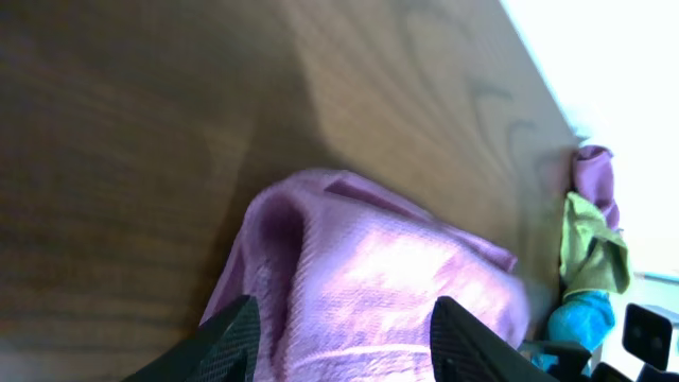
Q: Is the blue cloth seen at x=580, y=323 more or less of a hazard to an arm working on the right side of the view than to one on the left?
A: more
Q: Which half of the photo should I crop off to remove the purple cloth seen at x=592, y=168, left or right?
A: right
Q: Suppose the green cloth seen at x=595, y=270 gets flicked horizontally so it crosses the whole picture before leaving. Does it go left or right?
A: left
